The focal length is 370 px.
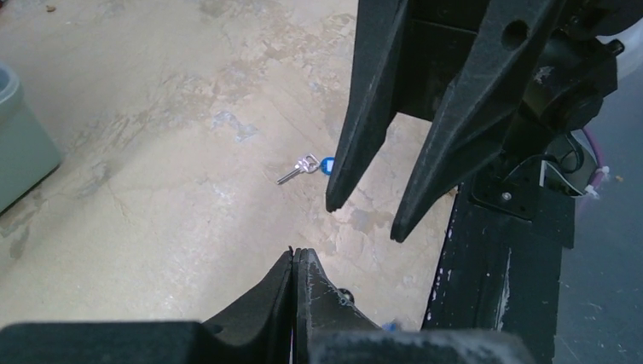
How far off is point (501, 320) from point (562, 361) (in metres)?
0.06

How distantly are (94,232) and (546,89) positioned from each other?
0.44 meters

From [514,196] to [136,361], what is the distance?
0.43 metres

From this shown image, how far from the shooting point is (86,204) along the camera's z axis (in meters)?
0.36

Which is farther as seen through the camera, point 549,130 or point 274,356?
point 549,130

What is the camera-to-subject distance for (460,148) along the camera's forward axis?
14.8 cm

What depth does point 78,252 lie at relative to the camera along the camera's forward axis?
33.7 cm

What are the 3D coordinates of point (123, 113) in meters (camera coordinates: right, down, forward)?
(-0.233, -0.080, 0.429)

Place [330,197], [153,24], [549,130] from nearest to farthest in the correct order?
[330,197]
[549,130]
[153,24]

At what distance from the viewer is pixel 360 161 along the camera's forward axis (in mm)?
148

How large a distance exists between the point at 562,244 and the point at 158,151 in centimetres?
44.1

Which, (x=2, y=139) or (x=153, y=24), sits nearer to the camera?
(x=2, y=139)

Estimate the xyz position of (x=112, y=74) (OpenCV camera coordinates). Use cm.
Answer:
(-26.3, -13.5, 46.1)

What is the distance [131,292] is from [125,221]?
7.4cm

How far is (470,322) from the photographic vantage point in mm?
327

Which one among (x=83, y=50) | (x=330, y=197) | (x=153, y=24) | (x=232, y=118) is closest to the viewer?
(x=330, y=197)

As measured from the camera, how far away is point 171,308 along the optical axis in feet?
1.04

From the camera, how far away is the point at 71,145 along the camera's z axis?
0.40m

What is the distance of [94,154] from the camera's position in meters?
0.40

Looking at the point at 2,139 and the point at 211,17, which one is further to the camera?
the point at 211,17

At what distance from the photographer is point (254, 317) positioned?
0.08m

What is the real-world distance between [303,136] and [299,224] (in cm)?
11.3

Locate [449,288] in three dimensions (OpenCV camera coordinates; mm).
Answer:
(122, 101, 344)
